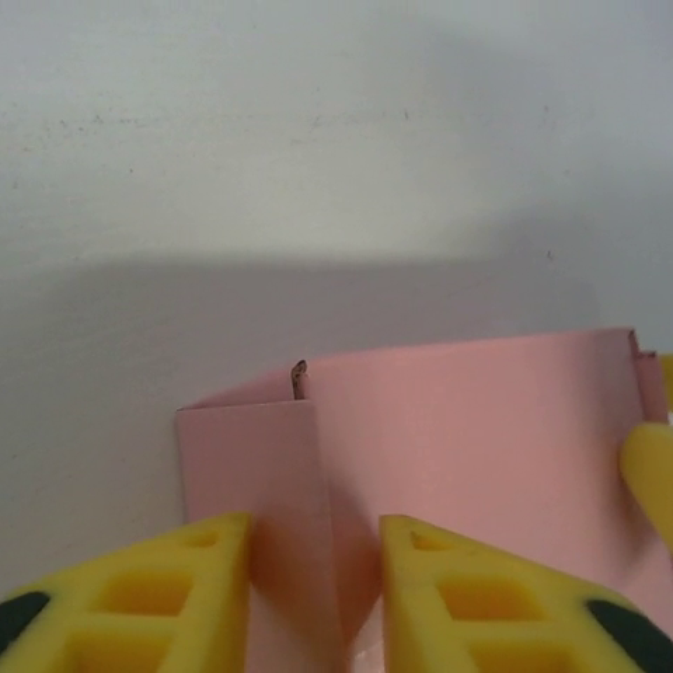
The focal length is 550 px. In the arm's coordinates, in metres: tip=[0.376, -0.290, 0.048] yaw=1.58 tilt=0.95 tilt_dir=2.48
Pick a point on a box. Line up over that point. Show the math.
Box: pixel (480, 449)
Where the gripper would land: (318, 540)
Error right in the picture ≈ 0.038 m
Error up in the picture ≈ 0.017 m
Picture right, in the arm's axes = (cos(yaw), sin(yaw)) = (cos(1.58), sin(1.58)) = (-0.009, 1.000)
Picture up, in the arm's axes = (-sin(yaw), cos(yaw)) = (-1.000, -0.009)
Move = error right × picture right + error up × picture up = 0.038 × (-0.009, 1.000) + 0.017 × (-1.000, -0.009) = (-0.017, 0.038) m
Goal = tip + move = (0.376, -0.290) + (-0.017, 0.038) = (0.359, -0.252) m
Distance to move = √((-0.017)² + 0.038²) = 0.042 m
Lined up to begin with (within 0.02 m)? 0.042 ≥ 0.02, so no
